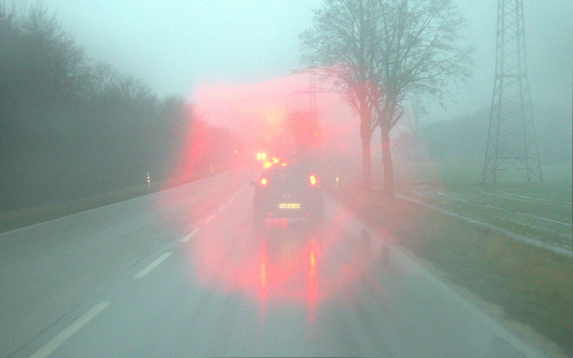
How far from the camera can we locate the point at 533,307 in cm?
1039

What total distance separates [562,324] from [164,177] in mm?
42658

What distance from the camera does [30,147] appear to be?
45257 mm

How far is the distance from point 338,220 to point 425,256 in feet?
20.1

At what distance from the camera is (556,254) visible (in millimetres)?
15391

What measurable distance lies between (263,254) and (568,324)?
13.7 m

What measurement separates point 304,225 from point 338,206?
86 cm

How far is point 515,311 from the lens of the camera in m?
10.8

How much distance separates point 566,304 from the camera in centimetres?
1123

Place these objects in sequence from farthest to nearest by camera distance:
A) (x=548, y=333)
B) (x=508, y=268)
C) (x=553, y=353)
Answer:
(x=508, y=268) → (x=548, y=333) → (x=553, y=353)

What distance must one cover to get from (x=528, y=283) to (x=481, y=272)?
1.33 meters

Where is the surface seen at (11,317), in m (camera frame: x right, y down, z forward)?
(-2.62, 1.35, 9.81)

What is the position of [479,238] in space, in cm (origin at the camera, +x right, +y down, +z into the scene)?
(326, 105, 1710)

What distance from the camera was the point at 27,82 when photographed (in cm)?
4452

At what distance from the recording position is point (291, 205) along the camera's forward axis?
75.3ft

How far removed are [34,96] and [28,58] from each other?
1683 millimetres

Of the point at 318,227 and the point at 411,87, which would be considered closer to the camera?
the point at 318,227

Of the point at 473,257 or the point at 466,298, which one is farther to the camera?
the point at 473,257

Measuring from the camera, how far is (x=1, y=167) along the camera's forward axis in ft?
126

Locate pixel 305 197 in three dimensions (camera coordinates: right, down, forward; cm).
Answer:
(46, 50, 2297)

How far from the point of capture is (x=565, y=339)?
9053mm

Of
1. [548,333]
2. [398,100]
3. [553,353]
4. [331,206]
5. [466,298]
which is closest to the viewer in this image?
[553,353]
